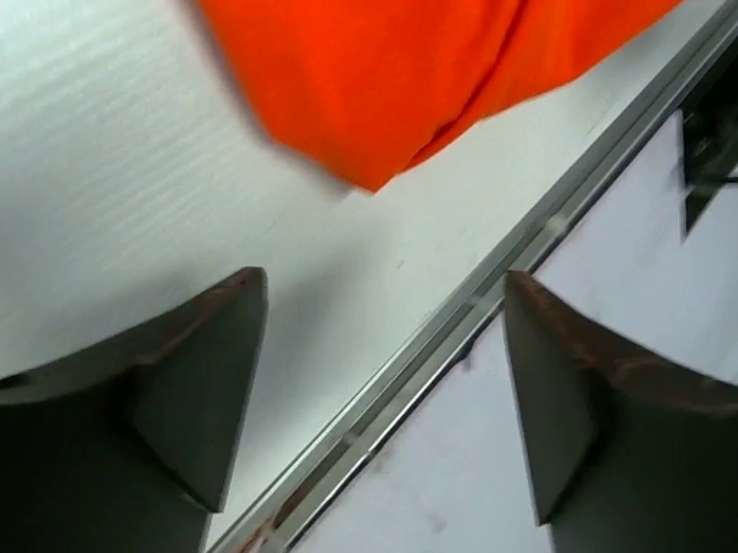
Prompt: What's the along-axis gap between the gripper tips and the orange cloth at (389, 5), in cm?
Response: 8.5 cm along the approach axis.

